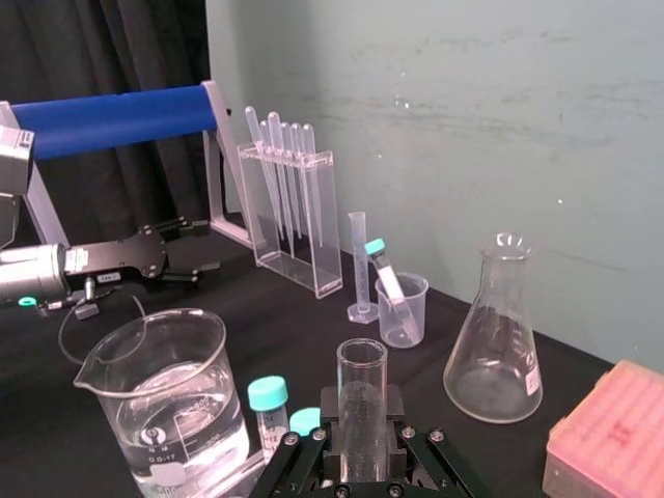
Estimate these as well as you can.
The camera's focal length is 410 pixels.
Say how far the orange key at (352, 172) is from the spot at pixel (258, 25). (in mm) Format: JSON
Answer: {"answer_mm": null}
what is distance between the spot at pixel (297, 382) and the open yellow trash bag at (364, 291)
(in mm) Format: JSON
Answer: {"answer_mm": null}
